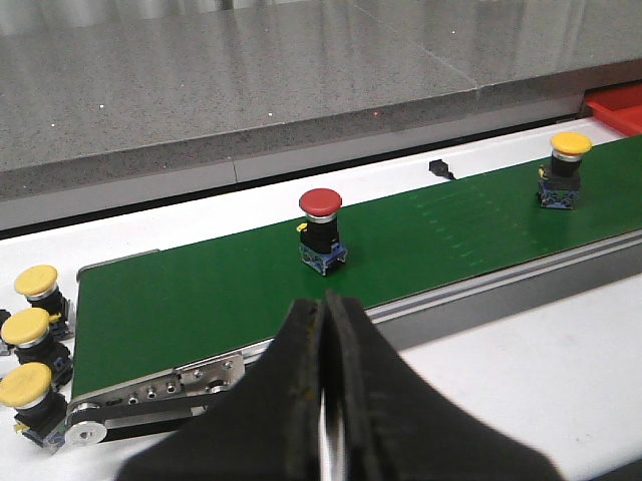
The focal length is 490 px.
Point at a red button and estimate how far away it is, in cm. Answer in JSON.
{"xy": [319, 202], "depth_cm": 43.2}
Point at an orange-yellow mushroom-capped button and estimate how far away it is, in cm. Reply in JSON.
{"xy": [567, 142], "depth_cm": 50.8}
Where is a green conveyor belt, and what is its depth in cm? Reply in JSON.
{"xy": [177, 306], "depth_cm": 44.1}
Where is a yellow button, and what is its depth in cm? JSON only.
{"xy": [27, 381], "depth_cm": 38.1}
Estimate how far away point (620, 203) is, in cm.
54.2
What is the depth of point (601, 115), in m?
0.808
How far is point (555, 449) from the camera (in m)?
0.395
